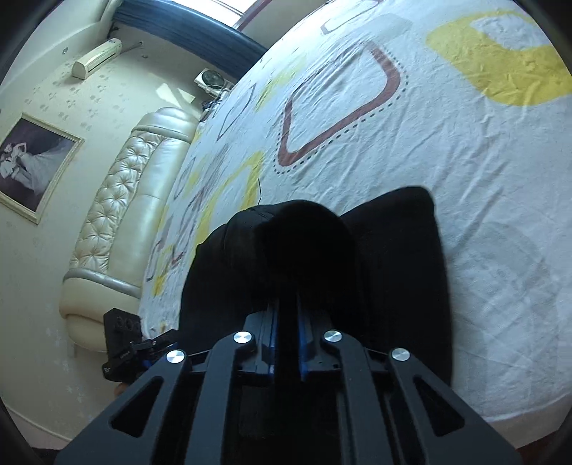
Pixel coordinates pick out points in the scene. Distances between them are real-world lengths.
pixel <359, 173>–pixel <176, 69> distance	2907 mm
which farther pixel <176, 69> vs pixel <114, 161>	Pixel <176, 69>
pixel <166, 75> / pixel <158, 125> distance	1139 mm
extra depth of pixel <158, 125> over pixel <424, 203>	1250 mm
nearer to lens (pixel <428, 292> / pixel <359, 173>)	Pixel <428, 292>
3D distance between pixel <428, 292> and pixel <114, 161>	1863 mm
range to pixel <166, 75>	1720 mm
